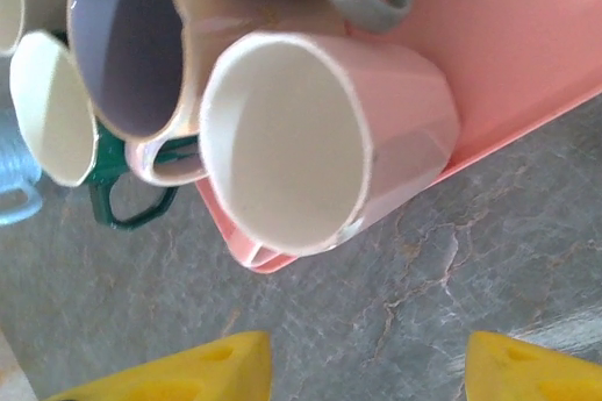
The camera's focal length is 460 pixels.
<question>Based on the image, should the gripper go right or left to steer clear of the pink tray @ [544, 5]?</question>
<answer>left</answer>
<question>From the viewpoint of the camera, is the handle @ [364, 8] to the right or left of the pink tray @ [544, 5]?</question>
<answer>left</answer>
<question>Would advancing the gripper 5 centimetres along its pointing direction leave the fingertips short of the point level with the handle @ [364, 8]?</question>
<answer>yes</answer>
